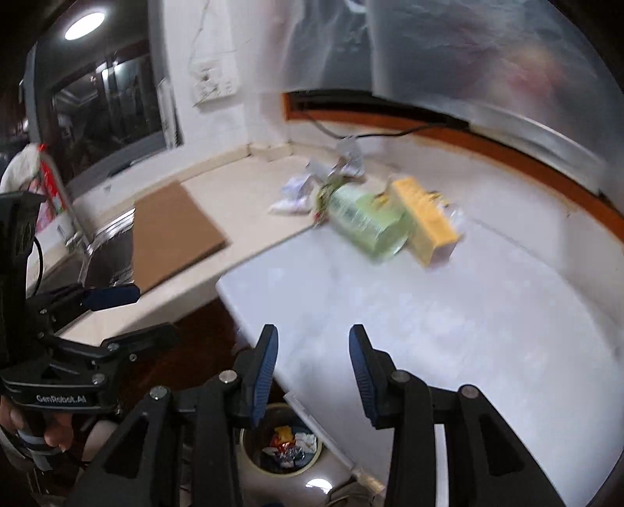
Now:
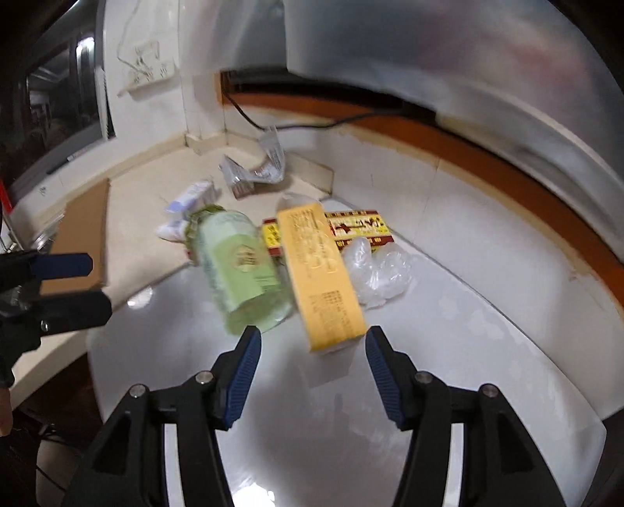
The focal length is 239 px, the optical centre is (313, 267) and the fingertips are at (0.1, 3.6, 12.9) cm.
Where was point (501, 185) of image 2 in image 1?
[512, 164]
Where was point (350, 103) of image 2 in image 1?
[408, 119]
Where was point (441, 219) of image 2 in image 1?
[479, 193]
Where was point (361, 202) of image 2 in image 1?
[426, 186]
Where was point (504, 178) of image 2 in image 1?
[513, 159]
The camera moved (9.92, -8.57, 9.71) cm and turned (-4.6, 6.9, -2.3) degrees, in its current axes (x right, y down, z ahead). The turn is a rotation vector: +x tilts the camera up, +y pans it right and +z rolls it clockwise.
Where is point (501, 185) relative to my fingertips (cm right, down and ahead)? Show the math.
Same point in image 1: (512, 164)
Lens distortion: too large to triangulate
Estimated depth ~ 15.7 cm
Right of the camera ~ 17.1 cm
Down from the camera ~ -7.5 cm
Offset = (right, down, depth) - fingertips = (17.1, -7.5, 15.7) - (0.1, 3.6, 12.9) = (17.0, -11.1, 2.8) cm
Between the fingers? no
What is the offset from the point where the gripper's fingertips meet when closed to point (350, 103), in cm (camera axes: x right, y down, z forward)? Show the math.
Same point in image 1: (408, 119)
Lens distortion: too large to triangulate
Estimated depth ~ 24.1 cm
Right of the camera ~ 4.6 cm
Down from the camera ~ -20.2 cm
Offset = (right, down, depth) - fingertips = (4.6, -20.2, 24.1) - (0.1, 3.6, 12.9) = (4.5, -23.8, 11.2) cm
Between the fingers? no
